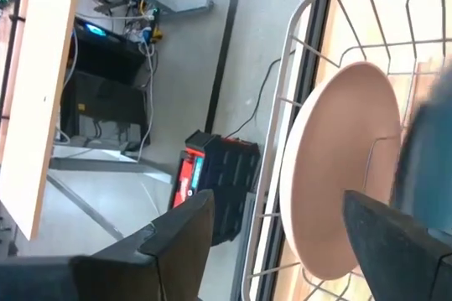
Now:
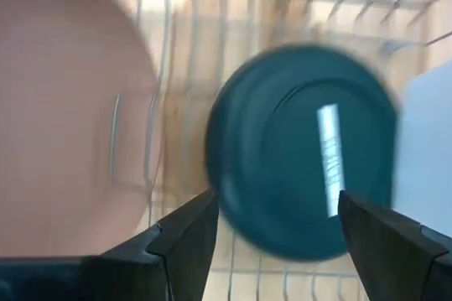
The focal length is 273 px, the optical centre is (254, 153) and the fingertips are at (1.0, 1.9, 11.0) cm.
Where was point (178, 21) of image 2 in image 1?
[421, 73]
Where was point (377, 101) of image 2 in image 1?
out of view
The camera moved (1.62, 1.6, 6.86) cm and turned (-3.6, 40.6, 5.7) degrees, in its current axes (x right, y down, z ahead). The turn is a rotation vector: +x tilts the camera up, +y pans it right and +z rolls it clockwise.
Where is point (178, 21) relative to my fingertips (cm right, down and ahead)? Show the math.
Same point in image 1: (421, 73)
Lens distortion: small
With the camera's turn undone = (421, 73) rotated by (3.6, -40.6, -5.7) degrees = (203, 60)
Parallax in y = 60 - 21 = 39 px
Pixels from centre = 60 - 153 = -93 px
Depth = (focal length · move down - pixels from centre · move ahead) / parallax = (273 · 1.6 - (-93) · 6.86) / 39 = (436.8 - (-637.98)) / 39 = 1074.78 / 39 = 27.6 cm
Right of the camera ≈ -7.9 cm
Down from the camera ≈ -13.6 cm
Offset = (right, down, depth) - fingertips = (-7.9, -13.6, 27.6) - (1.0, 1.9, 11.0) = (-8.9, -15.5, 16.6) cm
Between the fingers? no
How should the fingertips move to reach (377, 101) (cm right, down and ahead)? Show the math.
Same point in image 1: out of view, so can't triangulate
Depth by eye ≈ 23.2 cm
Right of the camera = (x - centre x) · depth / focal length = (377 - 254) · 23.2 / 273 = 10.5 cm
Down from the camera = (y - centre y) · depth / focal length = (101 - 153) · 23.2 / 273 = -4.4 cm
Offset = (right, down, depth) - fingertips = (10.5, -4.4, 23.2) - (1.0, 1.9, 11.0) = (9.5, -6.3, 12.2) cm
Between the fingers? no
